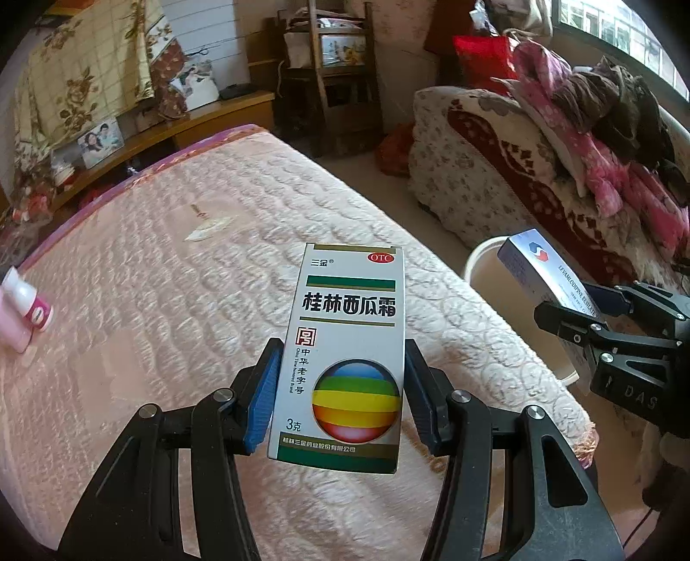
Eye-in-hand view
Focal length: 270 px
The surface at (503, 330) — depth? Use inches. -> 7.7
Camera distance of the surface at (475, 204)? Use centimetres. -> 71.3
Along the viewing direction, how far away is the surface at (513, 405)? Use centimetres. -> 15.4
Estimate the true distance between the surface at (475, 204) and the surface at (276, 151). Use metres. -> 0.597
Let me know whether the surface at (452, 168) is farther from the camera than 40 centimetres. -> yes
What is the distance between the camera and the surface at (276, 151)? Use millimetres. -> 429
